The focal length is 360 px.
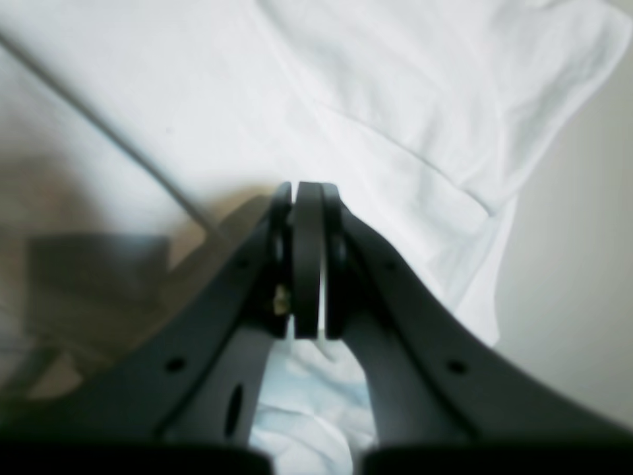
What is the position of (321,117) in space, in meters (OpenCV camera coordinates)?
(0.002, -0.050, 0.151)

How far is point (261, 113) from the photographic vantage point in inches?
5.67

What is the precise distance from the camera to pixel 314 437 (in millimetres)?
182

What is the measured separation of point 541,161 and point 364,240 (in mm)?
150

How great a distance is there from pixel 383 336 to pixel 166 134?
111mm

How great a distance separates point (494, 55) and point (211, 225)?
0.152 m

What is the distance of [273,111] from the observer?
0.145m

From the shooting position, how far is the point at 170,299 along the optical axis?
14.7 centimetres

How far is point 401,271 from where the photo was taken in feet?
0.271

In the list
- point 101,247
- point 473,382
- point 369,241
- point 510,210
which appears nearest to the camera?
point 473,382

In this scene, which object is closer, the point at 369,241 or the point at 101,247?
the point at 369,241

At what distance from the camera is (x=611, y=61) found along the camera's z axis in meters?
0.192

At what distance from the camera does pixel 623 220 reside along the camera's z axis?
21.8 cm

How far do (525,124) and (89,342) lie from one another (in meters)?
0.224

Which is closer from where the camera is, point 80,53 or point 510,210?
point 80,53

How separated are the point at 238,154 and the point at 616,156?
214 mm

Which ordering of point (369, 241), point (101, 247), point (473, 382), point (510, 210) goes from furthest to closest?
point (510, 210) → point (101, 247) → point (369, 241) → point (473, 382)

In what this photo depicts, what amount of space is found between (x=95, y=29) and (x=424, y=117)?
5.24 inches

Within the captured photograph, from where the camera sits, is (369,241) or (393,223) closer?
(369,241)

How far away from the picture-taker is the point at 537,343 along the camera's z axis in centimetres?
21.5

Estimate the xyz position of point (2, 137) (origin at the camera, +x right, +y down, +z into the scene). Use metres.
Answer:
(-0.107, -0.034, 0.122)

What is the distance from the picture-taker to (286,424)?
17.5 cm

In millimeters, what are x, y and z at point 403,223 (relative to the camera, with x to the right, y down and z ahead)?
(41, -6, 172)
